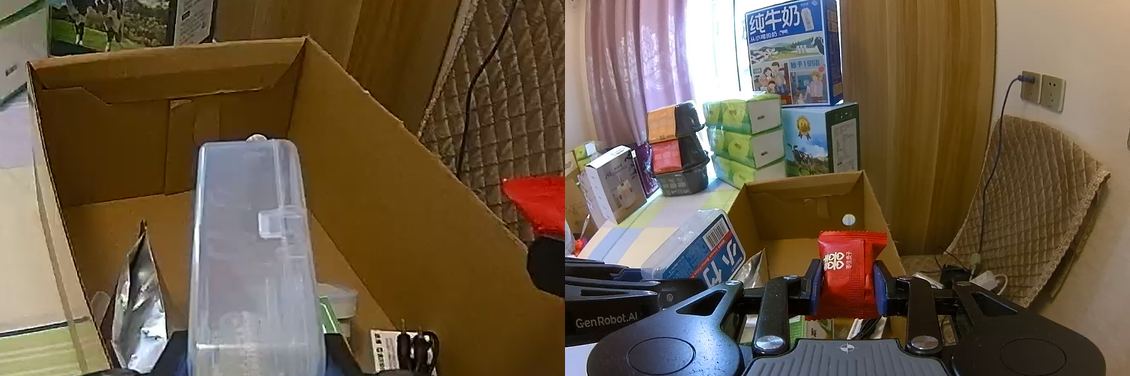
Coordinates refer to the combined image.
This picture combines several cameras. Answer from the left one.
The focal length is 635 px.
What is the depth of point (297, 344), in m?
0.124
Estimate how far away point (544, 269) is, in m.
0.194
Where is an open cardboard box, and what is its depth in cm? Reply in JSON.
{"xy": [407, 197], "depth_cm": 40.1}
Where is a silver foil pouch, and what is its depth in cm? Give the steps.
Pixel: (137, 303)
Edges: (111, 297), (163, 297)
Span in pixels = 163 - 111 = 52 px
Physical span ≈ 2.7 cm
Distance from the camera = focal length × physical span / span in pixels = 635 × 2.7 / 52 = 33.0 cm
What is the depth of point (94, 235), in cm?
46.1
